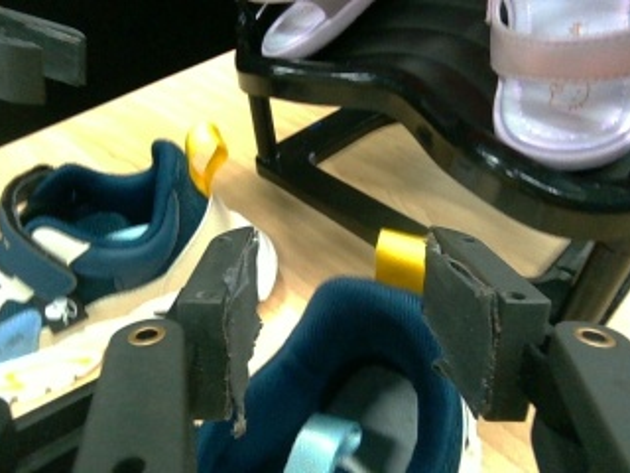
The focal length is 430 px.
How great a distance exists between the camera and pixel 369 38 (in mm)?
257

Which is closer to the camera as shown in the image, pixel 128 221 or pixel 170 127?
pixel 128 221

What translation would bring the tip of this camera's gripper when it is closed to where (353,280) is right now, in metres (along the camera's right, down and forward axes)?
(0.006, 0.008, 0.028)

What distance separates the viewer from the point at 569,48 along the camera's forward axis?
13.5 centimetres

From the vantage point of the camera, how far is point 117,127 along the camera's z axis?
449 millimetres

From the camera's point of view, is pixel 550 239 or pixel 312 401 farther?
pixel 550 239

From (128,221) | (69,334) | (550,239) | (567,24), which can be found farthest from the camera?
(550,239)

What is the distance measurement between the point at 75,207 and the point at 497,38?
0.224 metres

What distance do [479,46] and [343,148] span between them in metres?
0.171

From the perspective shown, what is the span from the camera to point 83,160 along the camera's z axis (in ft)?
1.337

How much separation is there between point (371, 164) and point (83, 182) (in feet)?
0.716

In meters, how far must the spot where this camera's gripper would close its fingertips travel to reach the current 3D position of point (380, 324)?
0.035

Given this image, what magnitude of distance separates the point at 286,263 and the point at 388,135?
172mm

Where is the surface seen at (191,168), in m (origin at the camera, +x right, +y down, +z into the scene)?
(-0.061, -0.034, 0.211)

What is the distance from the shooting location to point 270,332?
0.251 m

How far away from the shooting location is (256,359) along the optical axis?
239 millimetres

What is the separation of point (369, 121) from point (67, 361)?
0.301 m

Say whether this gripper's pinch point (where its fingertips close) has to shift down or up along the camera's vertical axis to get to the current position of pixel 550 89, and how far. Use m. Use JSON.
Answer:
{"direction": "up", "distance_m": 0.065}

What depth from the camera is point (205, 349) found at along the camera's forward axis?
72 mm

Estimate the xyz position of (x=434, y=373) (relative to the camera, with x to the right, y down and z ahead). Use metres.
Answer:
(0.036, 0.041, 0.129)

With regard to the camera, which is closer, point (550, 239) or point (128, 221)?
point (128, 221)

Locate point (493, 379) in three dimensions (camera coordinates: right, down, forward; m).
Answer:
(0.029, 0.023, 0.071)

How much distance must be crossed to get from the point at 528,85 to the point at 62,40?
0.207 m

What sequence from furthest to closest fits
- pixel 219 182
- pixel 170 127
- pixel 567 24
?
pixel 170 127 > pixel 219 182 > pixel 567 24

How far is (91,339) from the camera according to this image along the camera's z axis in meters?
0.228

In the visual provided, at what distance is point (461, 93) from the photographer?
0.205 m

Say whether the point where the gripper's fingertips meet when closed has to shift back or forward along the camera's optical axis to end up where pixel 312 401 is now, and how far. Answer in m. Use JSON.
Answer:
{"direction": "forward", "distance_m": 0.051}
